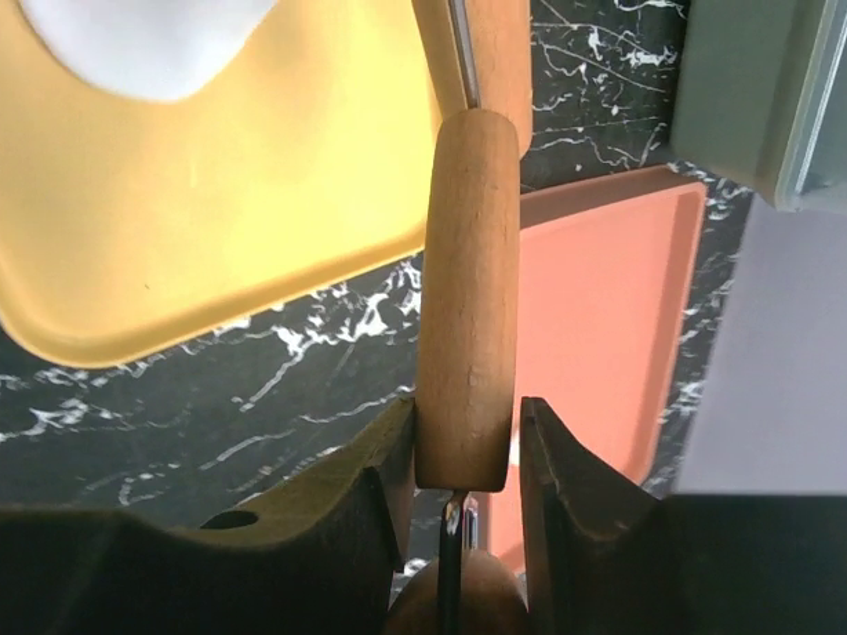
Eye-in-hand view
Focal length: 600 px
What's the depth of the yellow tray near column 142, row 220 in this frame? Approximately 10.0 inches
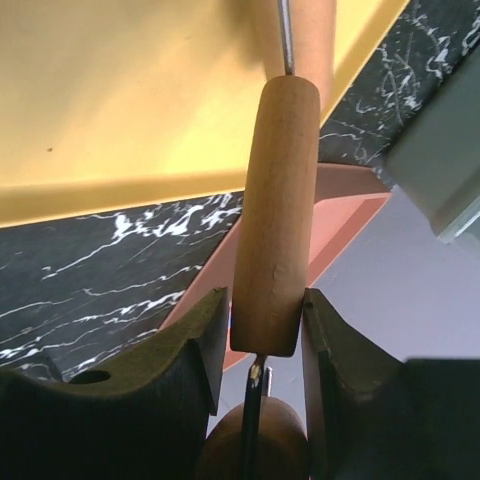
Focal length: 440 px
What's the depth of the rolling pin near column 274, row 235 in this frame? Approximately 5.2 inches
